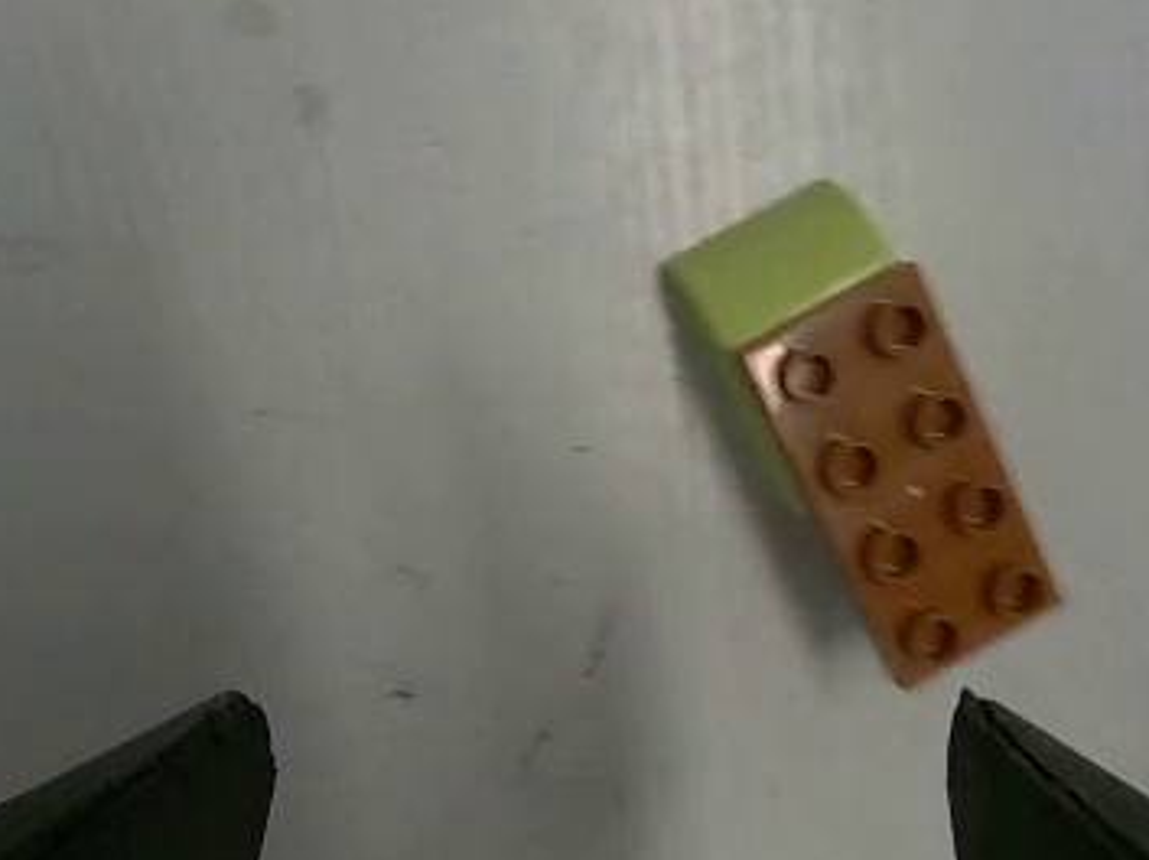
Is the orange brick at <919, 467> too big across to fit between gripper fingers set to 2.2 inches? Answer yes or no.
no

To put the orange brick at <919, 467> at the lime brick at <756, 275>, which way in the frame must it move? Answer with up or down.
up

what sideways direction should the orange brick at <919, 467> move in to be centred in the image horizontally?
left

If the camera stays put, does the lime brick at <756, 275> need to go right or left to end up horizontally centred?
left

